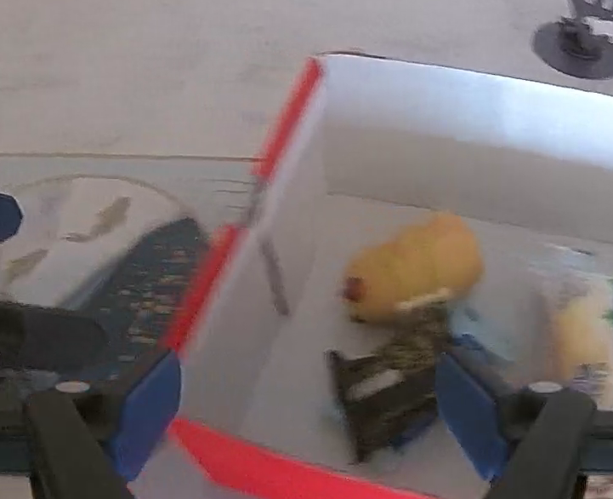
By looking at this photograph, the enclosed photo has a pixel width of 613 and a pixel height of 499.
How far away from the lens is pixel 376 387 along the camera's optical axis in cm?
28.5

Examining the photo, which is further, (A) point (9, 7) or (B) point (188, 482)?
(A) point (9, 7)

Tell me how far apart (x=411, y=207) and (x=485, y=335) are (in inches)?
4.18

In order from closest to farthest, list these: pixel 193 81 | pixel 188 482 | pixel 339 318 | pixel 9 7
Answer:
pixel 188 482 → pixel 339 318 → pixel 193 81 → pixel 9 7

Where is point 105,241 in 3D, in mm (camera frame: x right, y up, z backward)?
(-136, 5, -416)

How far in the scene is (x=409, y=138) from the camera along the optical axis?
1.181 ft

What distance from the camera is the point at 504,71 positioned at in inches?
18.99

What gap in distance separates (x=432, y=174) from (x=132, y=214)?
0.205 m

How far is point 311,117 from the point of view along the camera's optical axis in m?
0.335

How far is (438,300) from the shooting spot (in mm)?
322

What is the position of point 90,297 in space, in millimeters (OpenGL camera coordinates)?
(-138, -32, -389)

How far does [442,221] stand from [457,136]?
0.170 feet

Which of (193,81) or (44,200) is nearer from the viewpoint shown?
(44,200)

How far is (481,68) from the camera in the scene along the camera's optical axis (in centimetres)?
48.7

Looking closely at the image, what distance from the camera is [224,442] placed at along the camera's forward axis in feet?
0.738

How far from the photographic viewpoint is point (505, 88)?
1.026 feet

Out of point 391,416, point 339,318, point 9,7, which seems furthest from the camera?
point 9,7

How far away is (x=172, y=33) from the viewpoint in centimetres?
55.9

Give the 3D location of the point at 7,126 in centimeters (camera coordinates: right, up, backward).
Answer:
(-26.3, 10.5, -50.6)

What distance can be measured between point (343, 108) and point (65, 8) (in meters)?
0.426

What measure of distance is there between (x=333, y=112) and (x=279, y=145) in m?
0.070

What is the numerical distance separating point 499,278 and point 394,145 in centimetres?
10.1

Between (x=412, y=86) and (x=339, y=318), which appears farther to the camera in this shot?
(x=339, y=318)
